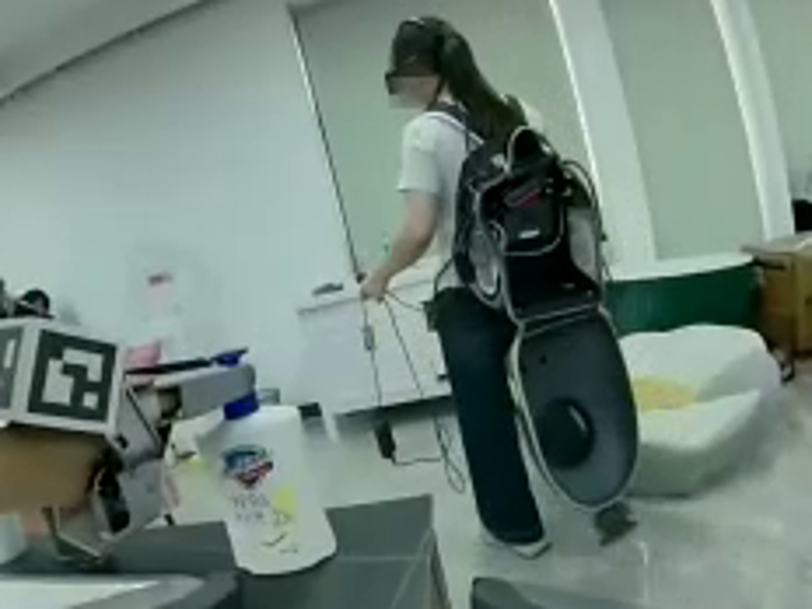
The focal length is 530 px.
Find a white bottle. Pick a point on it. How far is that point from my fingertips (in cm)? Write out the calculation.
Where the fingertips would meet: at (311, 572), depth: about 10.7 cm
White bottle: at (278, 519), depth: about 43.2 cm
Ahead = object depth - fingertip depth = 43.2 - 10.7 = 32.5 cm
Right of the fingertips: about -4.9 cm
Down from the fingertips: about 11.4 cm
Total distance = sqrt(ahead^2 + right^2 + down^2) = sqrt(32.5^2 + (-4.9)^2 + 11.4^2) = 34.8 cm
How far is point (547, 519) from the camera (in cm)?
165.0
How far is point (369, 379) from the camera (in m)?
2.71
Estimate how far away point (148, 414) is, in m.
0.35
